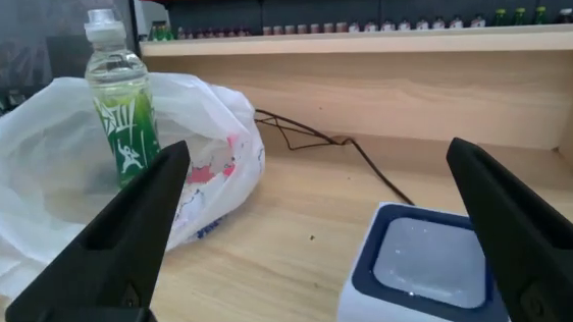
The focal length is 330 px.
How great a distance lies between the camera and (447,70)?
20.67 inches

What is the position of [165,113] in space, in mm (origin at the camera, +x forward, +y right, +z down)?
(505, -180, -71)

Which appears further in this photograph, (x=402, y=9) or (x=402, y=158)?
(x=402, y=9)

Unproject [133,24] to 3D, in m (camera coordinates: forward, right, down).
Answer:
(0.613, -0.277, -0.246)

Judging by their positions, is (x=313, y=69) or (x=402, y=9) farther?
(x=402, y=9)

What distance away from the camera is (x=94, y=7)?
2.027 feet

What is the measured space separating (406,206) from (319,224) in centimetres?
12.8

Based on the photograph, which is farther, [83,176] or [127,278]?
[83,176]

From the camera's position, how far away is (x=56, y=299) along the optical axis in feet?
0.210

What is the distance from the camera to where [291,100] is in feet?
2.197

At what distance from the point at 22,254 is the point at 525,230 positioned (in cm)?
40.3

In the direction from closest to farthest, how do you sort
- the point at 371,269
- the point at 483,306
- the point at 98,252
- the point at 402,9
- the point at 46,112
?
the point at 98,252
the point at 483,306
the point at 371,269
the point at 46,112
the point at 402,9

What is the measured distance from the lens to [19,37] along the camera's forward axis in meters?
0.650

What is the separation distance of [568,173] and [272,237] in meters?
0.405

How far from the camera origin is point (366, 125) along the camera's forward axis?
62.4 centimetres

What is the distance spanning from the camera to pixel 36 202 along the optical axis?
1.338 ft

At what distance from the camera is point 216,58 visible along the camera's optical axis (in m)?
0.680

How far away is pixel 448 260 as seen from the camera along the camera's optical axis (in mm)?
226

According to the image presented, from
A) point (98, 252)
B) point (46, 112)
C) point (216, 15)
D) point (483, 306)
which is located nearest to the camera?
point (98, 252)

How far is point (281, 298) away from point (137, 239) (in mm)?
234

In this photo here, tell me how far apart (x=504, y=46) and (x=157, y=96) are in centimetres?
46.7

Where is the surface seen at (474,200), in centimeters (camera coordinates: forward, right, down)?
(10.8, 6.1, 1.3)

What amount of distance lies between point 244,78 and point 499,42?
449 millimetres
